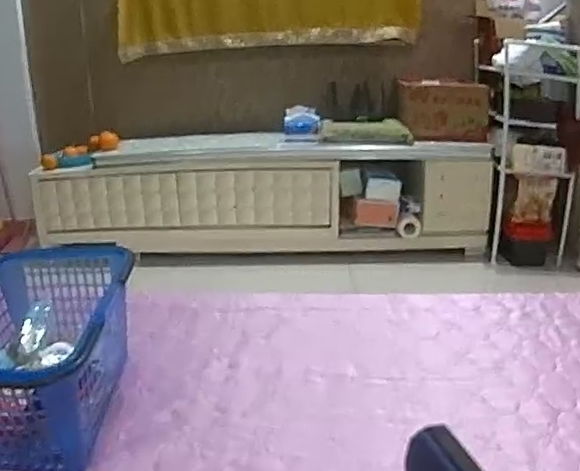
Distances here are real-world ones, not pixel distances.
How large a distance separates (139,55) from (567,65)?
159.2 cm

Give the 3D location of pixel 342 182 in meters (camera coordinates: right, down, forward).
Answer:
(0.189, -0.189, 1.866)

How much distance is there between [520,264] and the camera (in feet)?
6.040

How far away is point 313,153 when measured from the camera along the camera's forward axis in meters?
1.778

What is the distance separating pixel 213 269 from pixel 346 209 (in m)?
0.529

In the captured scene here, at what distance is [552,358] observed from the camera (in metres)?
0.572

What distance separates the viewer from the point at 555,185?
5.817 ft

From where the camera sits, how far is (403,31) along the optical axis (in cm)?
188.7

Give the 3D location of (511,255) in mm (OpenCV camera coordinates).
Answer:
(832, 60, 1848)

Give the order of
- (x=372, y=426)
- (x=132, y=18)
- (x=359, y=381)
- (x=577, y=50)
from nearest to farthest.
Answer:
(x=372, y=426) → (x=359, y=381) → (x=577, y=50) → (x=132, y=18)

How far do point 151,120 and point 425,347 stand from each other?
174.9 cm

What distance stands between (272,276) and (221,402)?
126.1 centimetres

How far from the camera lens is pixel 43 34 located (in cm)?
193.6

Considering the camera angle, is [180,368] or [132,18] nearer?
[180,368]

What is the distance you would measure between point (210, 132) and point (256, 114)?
0.201 meters

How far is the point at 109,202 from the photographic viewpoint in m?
1.827

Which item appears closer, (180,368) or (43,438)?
(43,438)

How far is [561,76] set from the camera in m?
1.636

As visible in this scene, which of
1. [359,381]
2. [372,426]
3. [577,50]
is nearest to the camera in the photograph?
[372,426]

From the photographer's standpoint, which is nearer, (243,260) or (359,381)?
(359,381)

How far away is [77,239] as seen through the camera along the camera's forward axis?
6.152ft

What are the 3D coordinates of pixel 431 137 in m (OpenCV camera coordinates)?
(0.516, -0.352, 1.835)

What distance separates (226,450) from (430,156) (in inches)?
60.26
